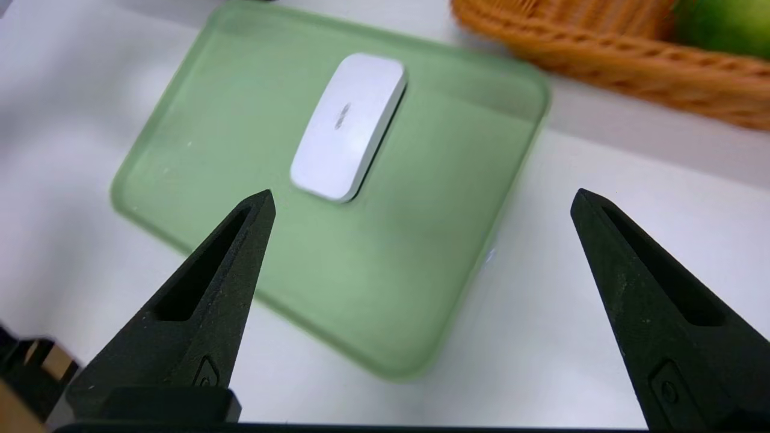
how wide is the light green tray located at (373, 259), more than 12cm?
Yes
